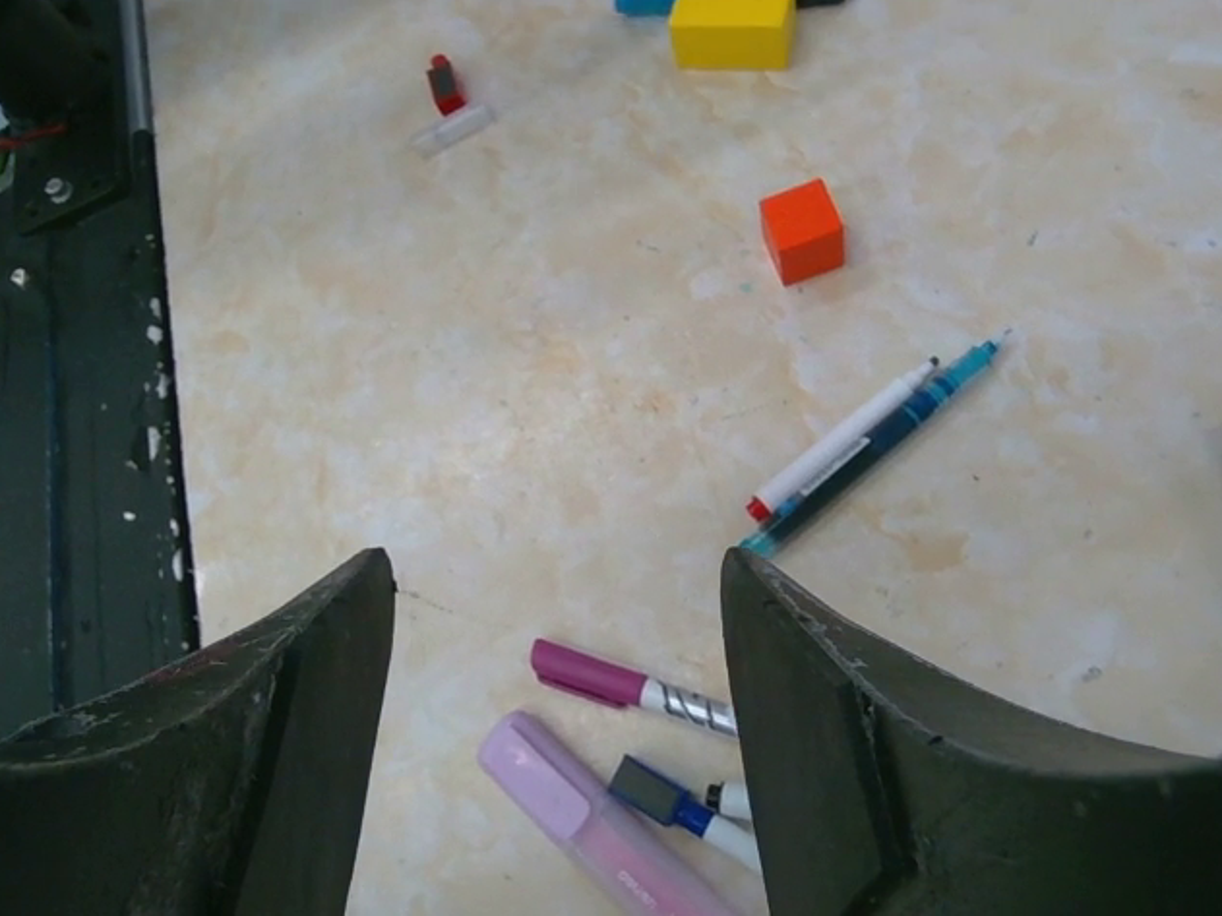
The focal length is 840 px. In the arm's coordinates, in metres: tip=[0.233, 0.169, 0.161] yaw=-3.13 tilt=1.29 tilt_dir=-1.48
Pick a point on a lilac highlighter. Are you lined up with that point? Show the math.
Lilac highlighter: at (655, 868)
Where the gripper would land if it went straight down: (671, 686)
Gap right in the picture: about -0.007 m
Gap up in the picture: about -0.055 m
Picture right, in the arm's axes = (cos(yaw), sin(yaw)) = (cos(-3.13), sin(-3.13)) = (-1.000, -0.012)
Picture up, in the arm's axes = (-sin(yaw), cos(yaw)) = (0.012, -1.000)
Move = gap right * picture right + gap up * picture up = -0.007 * (-1.000, -0.012) + (-0.055) * (0.012, -1.000) = (0.006, 0.055) m
New position = tip + move = (0.233, 0.169) + (0.006, 0.055) = (0.239, 0.224) m
Length of the move = sqrt(0.006^2 + 0.055^2) = 0.055 m
Lined up (within 0.02 m)? 0.055 >= 0.02, so no
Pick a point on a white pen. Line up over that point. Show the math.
White pen: at (837, 446)
Where the gripper would land if it went straight down: (671, 686)
Gap right in the picture: about 0.063 m
Gap up in the picture: about 0.080 m
Picture right, in the arm's axes = (cos(yaw), sin(yaw)) = (cos(-3.13), sin(-3.13)) = (-1.000, -0.012)
Picture up, in the arm's axes = (-sin(yaw), cos(yaw)) = (0.012, -1.000)
Move = gap right * picture right + gap up * picture up = 0.063 * (-1.000, -0.012) + 0.080 * (0.012, -1.000) = (-0.062, -0.081) m
New position = tip + move = (0.233, 0.169) + (-0.062, -0.081) = (0.171, 0.088) m
Length of the move = sqrt((-0.062)^2 + (-0.081)^2) = 0.102 m
Lined up before moving (within 0.02 m)? 0.102 >= 0.02, so no
